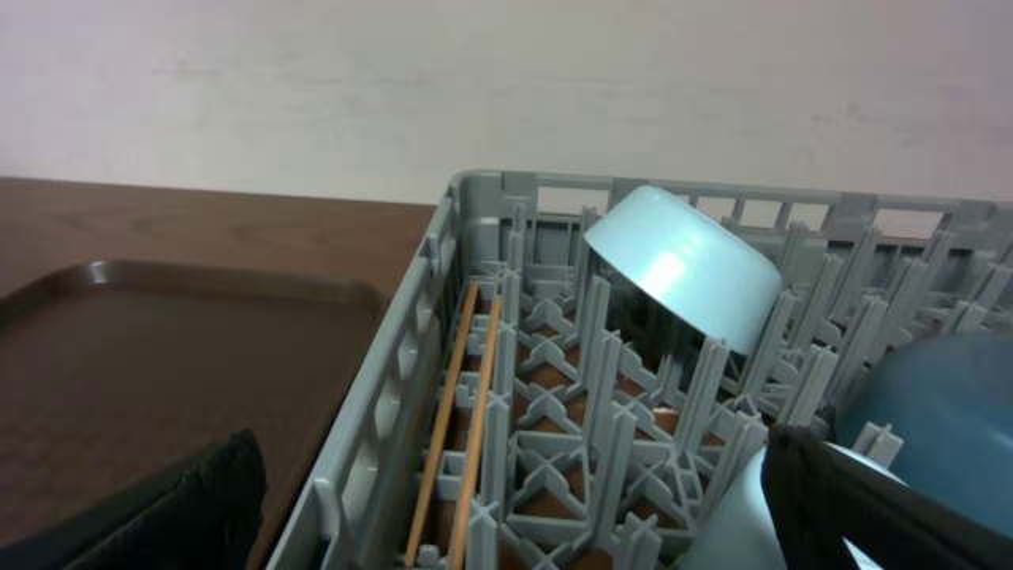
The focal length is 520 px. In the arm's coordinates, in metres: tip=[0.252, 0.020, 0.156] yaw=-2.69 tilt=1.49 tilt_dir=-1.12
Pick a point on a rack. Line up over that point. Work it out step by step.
Rack: pixel (388, 404)
Going straight down, the gripper lands: below the image
Gap right in the image ≈ -0.050 m
Gap up in the image ≈ 0.105 m
Image right, in the arm's axes = (cos(yaw), sin(yaw)) = (cos(-2.69), sin(-2.69)) = (-0.900, -0.436)
Image up, in the arm's axes = (-sin(yaw), cos(yaw)) = (0.436, -0.900)
Move = gap right * image right + gap up * image up = -0.050 * (-0.900, -0.436) + 0.105 * (0.436, -0.900) = (0.091, -0.073) m
Goal = tip + move = (0.252, 0.020) + (0.091, -0.073) = (0.343, -0.053) m
Length of the move = sqrt(0.091^2 + (-0.073)^2) = 0.117 m
Lined up already (within 0.02 m)? 0.117 >= 0.02, so no
